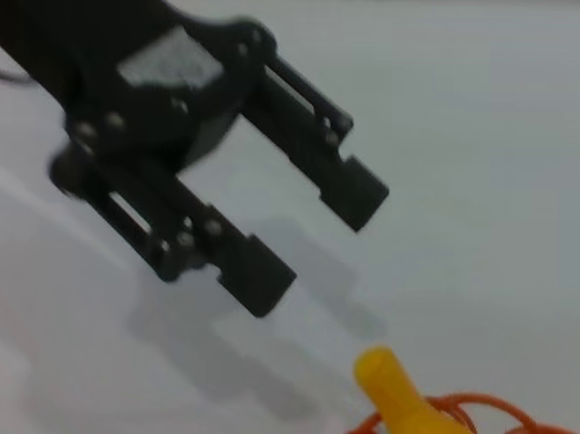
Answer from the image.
Query: Which is the far one, point (566, 145) or point (176, 242)?
Result: point (566, 145)
Query: Is point (265, 416) in front of point (25, 231), as seen from the camera? Return a boolean.
Result: true
Query: Need depth of point (280, 6) from the camera.
Result: 57.5 cm
Query: What is the Euclidean distance between point (176, 242) and point (280, 6)?
Result: 34.9 cm
Query: What's the depth to point (247, 58)?
Result: 29.2 cm
Query: What depth would a depth sensor at the camera report for point (207, 61)?
Result: 28.5 cm
Query: How far does point (265, 416) sit from point (247, 58)?
Result: 13.5 cm
